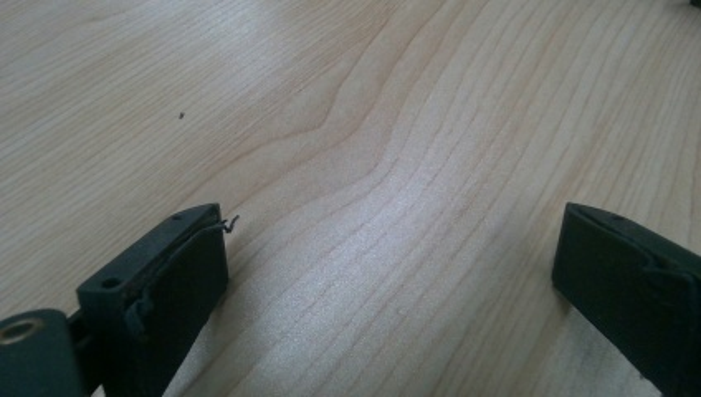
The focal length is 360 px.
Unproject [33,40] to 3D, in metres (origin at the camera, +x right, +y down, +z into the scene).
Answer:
(-0.126, -0.063, 0.141)

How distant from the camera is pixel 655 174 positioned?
11.1 centimetres

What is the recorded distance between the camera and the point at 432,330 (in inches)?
3.58

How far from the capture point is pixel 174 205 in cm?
10.8

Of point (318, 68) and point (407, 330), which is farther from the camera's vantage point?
point (318, 68)

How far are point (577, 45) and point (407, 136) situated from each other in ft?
0.268

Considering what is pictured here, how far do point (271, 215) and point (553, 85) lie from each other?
109mm

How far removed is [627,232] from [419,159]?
2.32 inches

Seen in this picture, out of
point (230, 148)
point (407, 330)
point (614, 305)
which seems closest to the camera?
point (614, 305)

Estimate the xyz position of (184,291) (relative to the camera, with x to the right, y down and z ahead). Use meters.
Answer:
(-0.032, 0.018, 0.070)

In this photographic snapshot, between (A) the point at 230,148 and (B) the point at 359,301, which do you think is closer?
(B) the point at 359,301

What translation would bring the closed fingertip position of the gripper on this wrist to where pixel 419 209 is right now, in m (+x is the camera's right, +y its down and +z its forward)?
(0.011, -0.004, -0.007)

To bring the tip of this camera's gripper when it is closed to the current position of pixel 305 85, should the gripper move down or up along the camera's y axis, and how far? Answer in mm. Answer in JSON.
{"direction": "up", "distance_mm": 48}

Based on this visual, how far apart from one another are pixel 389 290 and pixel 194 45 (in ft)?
0.389

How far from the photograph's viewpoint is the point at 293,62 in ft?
0.441

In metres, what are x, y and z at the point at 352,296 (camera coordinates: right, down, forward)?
(0.001, 0.026, 0.095)

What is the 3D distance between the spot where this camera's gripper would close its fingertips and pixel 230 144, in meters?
0.055

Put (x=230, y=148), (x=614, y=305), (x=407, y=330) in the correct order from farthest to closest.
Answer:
(x=230, y=148)
(x=407, y=330)
(x=614, y=305)

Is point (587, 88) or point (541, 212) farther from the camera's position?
point (587, 88)

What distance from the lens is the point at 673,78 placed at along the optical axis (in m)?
0.130

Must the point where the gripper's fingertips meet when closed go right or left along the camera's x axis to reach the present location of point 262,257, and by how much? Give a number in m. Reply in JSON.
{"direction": "left", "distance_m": 0.034}

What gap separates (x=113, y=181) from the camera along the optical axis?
11.2 cm

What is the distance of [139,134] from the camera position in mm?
120

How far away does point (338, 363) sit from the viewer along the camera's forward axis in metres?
0.088

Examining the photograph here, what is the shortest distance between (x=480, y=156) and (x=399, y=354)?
0.065 meters

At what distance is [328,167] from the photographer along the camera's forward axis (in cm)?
11.3

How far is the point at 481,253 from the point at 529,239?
1.5 centimetres
